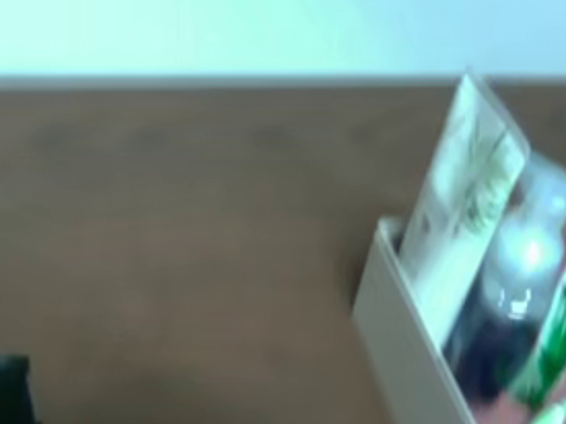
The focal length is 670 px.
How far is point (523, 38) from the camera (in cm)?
77.9
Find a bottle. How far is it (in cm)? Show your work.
Location: (509, 301)
Edges: (483, 269), (553, 300)
Span in pixels = √((553 - 483)² + (300 - 269)²) = 77 px
True span ≈ 4.6 cm
Distance from the camera = focal length · true span / span in pixels = 670 · 4.6 / 77 = 40.0 cm
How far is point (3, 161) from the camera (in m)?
0.551
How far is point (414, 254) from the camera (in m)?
0.391
